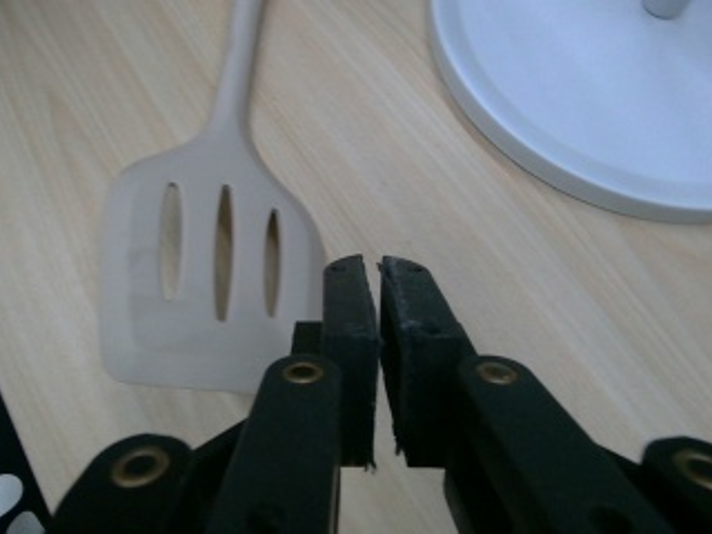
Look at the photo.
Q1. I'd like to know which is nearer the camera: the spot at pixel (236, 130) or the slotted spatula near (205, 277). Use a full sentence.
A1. In the depth comparison of the spot at pixel (236, 130) and the slotted spatula near (205, 277), the closer one is the slotted spatula near (205, 277).

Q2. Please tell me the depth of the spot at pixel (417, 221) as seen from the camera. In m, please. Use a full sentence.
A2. Measured from the camera, the spot at pixel (417, 221) is 0.199 m away.

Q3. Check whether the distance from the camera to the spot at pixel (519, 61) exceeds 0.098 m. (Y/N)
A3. Y.

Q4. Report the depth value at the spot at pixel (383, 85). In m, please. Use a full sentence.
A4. In this image, the depth of the spot at pixel (383, 85) is roughly 0.220 m.

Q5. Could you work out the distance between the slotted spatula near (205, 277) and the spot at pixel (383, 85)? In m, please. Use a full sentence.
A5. The vector from the slotted spatula near (205, 277) to the spot at pixel (383, 85) has a length of 0.124 m.

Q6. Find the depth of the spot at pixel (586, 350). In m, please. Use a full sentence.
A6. Looking through the camera, the spot at pixel (586, 350) is about 0.185 m away.

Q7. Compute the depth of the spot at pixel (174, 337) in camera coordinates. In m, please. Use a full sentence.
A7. The spot at pixel (174, 337) appears at a camera distance of 0.138 m.

